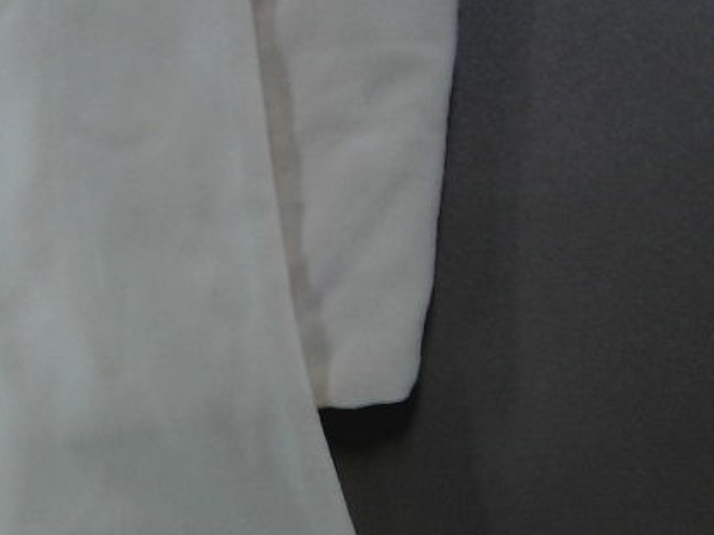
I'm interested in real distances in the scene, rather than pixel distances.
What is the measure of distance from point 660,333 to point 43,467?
0.132 meters

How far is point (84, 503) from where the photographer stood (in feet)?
0.561

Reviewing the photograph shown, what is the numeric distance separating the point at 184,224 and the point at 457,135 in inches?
2.36

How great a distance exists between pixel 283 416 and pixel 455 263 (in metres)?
0.047

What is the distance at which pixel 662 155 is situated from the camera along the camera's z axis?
0.149m

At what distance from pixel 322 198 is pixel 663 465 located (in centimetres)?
8.2

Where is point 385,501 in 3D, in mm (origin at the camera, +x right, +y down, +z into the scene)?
(6, 48, 161)

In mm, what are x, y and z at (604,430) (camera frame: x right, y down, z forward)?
(46, 31, 152)

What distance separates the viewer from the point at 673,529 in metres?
0.150

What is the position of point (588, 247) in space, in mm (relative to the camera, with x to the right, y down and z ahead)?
(44, -4, 152)

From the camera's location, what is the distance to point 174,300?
0.167 m

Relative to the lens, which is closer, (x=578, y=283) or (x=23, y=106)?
(x=578, y=283)

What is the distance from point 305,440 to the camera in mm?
160

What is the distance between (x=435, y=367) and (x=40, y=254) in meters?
0.090

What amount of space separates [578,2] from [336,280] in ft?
0.233

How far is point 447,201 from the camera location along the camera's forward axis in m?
0.158

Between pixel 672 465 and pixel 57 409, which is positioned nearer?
pixel 672 465

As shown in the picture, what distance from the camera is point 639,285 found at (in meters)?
0.150

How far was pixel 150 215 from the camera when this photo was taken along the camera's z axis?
6.62 inches

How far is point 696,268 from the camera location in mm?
148
